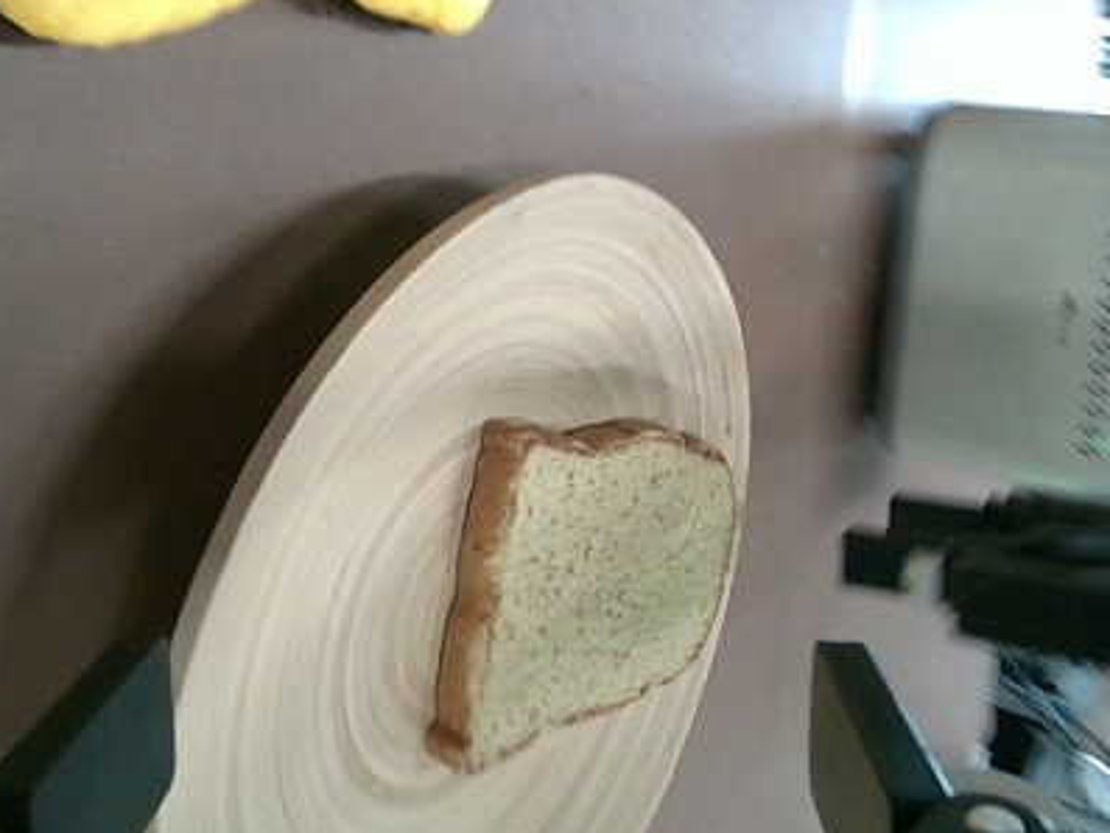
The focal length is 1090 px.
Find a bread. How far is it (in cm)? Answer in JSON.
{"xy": [596, 546], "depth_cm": 39.0}
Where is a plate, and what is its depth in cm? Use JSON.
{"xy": [566, 303], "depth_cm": 36.5}
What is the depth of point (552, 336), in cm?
36.8
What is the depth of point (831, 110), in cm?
61.3
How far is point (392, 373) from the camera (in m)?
0.290
